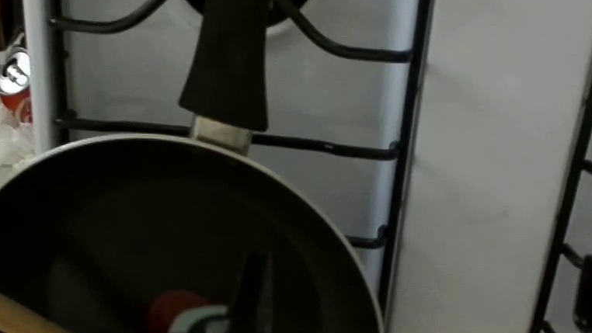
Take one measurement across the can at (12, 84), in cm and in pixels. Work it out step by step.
True size ≈ 6.9 cm
Edges: (11, 48), (13, 115)
Size in the image = √((13 − 11)² + (115 − 48)²) = 67 px
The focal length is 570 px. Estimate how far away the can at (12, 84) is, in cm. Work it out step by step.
Depth = focal length × true size / size in the image = 570 × 6.9 / 67 = 58.7 cm
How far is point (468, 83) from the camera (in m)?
0.35
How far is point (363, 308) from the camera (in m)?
0.33
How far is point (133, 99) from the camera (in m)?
0.39
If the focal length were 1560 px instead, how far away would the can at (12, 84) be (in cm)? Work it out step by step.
Depth = focal length × true size / size in the image = 1560 × 6.9 / 67 = 160.7 cm
